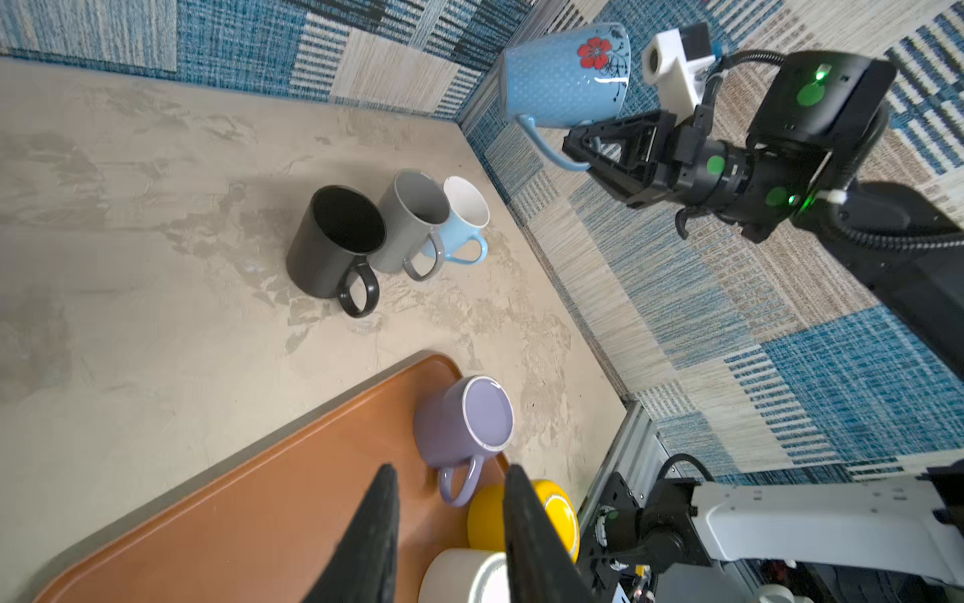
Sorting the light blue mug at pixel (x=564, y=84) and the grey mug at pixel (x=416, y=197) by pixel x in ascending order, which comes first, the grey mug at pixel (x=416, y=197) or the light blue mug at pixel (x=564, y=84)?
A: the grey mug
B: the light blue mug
A
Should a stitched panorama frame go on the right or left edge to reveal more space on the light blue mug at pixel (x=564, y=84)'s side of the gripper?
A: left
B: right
B
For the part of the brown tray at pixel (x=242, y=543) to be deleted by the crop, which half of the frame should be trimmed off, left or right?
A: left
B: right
A
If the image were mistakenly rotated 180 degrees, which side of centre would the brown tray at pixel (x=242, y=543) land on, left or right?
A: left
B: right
B
